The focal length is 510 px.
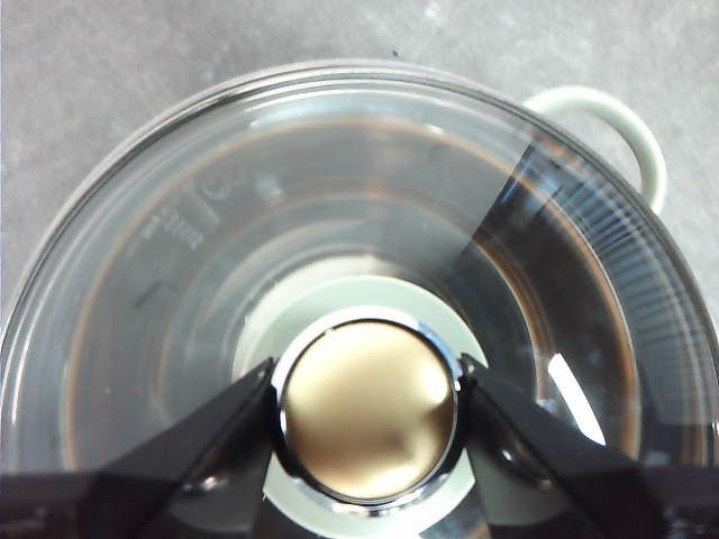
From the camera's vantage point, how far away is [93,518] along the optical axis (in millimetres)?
71

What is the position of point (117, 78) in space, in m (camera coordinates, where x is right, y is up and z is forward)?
(-0.165, 0.127, 0.338)

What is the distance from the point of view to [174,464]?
0.089 meters

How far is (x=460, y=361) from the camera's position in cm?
13.4

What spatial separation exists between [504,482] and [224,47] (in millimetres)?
328

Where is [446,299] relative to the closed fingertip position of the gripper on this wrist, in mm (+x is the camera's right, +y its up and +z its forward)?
(31, 18, 84)

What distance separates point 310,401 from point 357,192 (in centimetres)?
10.7

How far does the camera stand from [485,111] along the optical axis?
0.193 meters

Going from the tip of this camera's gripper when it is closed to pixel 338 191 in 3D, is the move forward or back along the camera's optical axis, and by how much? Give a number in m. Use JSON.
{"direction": "forward", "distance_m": 0.082}

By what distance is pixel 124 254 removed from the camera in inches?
7.36

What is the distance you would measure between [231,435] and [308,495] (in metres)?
0.030

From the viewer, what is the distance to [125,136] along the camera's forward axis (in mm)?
332

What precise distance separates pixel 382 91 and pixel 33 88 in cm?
27.2

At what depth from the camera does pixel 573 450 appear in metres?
0.090

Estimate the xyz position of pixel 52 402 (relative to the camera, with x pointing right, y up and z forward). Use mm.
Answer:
(-109, -46, 177)

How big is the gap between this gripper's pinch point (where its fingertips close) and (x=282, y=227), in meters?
0.102

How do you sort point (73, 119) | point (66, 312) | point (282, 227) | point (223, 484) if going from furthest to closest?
point (73, 119)
point (282, 227)
point (66, 312)
point (223, 484)

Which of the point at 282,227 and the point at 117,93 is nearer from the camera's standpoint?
the point at 282,227

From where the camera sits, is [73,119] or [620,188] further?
[73,119]

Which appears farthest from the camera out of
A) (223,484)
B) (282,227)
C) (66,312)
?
(282,227)

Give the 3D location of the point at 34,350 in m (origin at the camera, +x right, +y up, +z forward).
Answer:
(-0.111, -0.027, 0.171)

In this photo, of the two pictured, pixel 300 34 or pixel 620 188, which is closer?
pixel 620 188

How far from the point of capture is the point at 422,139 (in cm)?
19.7

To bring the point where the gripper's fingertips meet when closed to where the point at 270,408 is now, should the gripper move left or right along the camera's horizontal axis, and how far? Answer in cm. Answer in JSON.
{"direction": "left", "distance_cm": 2.5}

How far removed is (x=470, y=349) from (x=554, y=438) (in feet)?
0.216

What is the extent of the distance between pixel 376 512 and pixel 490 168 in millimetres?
130

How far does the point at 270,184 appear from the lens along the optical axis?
0.196 meters
